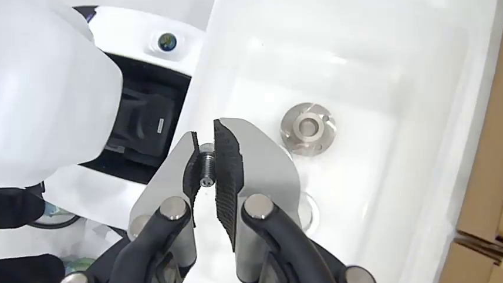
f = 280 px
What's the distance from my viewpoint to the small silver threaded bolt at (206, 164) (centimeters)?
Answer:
12.4 cm.
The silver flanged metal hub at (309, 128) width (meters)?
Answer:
0.056 m.
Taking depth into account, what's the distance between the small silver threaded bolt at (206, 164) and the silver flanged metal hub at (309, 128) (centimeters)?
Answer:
18.1 cm.
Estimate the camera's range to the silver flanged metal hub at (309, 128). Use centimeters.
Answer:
28.1 cm.
